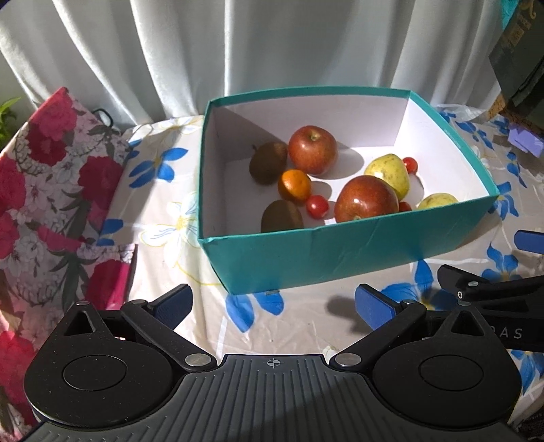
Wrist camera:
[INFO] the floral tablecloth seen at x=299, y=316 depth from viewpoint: 23.8 centimeters
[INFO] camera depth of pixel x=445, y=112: 44.6 centimeters
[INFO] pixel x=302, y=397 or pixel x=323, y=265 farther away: pixel x=323, y=265
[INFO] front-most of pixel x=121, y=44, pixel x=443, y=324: pixel x=443, y=324
